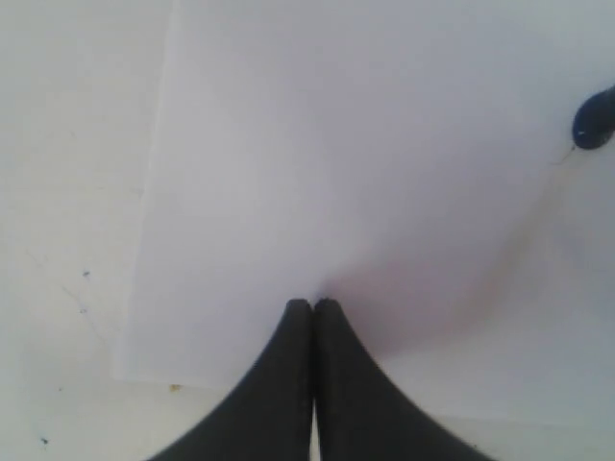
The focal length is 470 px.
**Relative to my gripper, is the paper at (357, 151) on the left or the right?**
Right.

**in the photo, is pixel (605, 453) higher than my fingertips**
No.

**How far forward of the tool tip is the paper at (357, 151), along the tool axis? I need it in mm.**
28mm.

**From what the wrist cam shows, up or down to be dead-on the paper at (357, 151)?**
Up.

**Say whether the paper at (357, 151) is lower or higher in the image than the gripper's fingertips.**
Higher.

